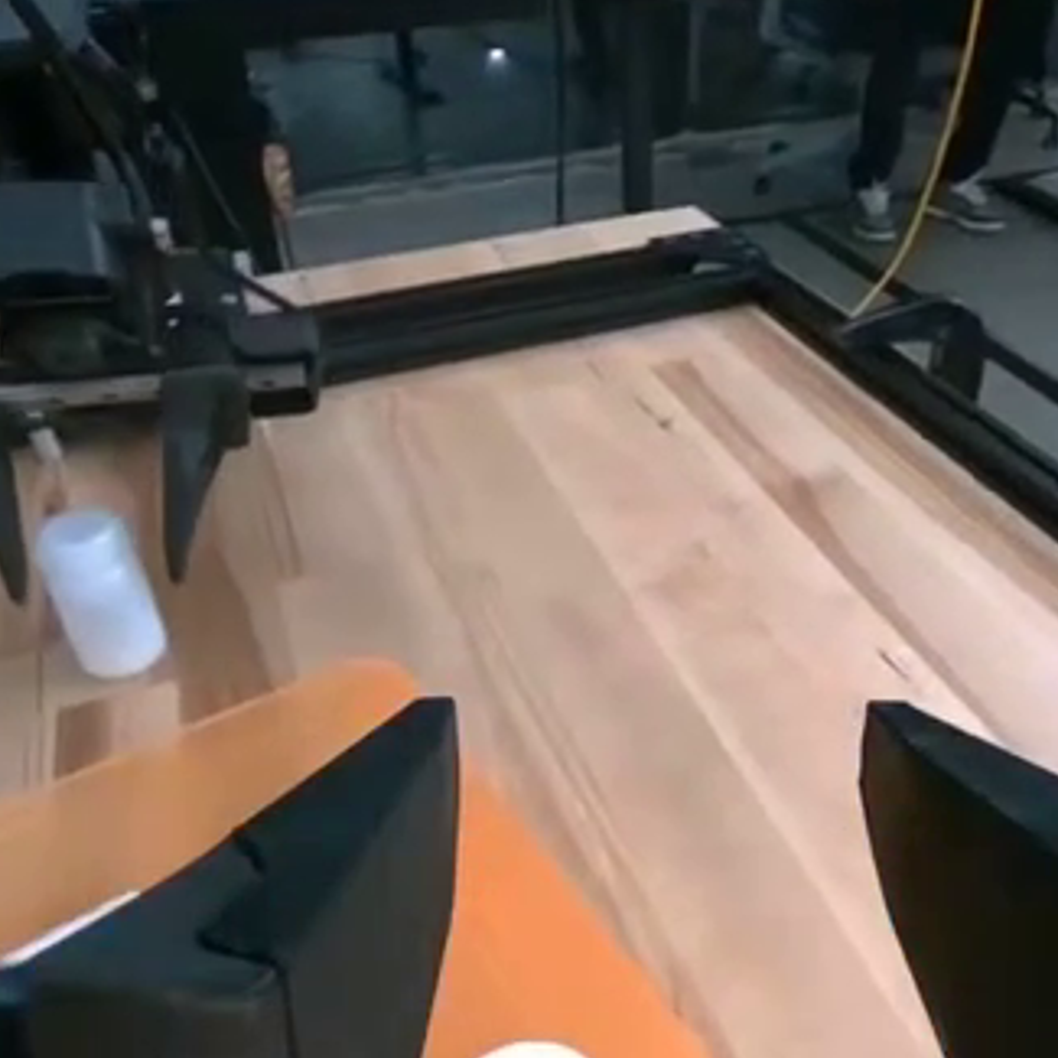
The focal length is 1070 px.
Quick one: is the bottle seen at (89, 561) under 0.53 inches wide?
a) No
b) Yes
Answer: a
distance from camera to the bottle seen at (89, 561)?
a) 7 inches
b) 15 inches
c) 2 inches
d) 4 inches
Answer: b
